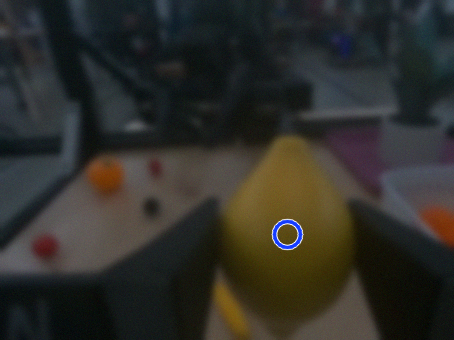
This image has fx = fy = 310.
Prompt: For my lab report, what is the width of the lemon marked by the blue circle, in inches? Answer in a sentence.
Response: A gripper closing on the lemon marked by the blue circle needs an opening of about 1.7 in.

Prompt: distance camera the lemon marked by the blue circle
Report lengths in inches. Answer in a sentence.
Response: The camera sees the lemon marked by the blue circle at a depth of 3.4 in.

